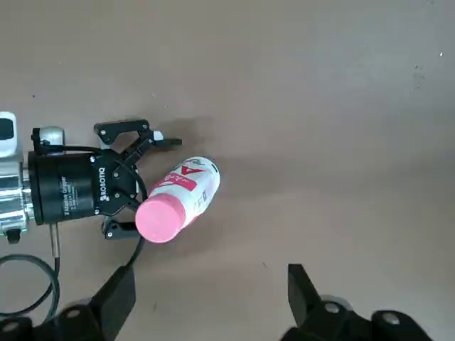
What's the minimum gripper opening that fits around the pink cap? Give it in mm. -> The estimated width of the pink cap is 41mm.
Let me know the depth of the bottle. Give it in mm. -> The bottle appears at a camera distance of 244mm.
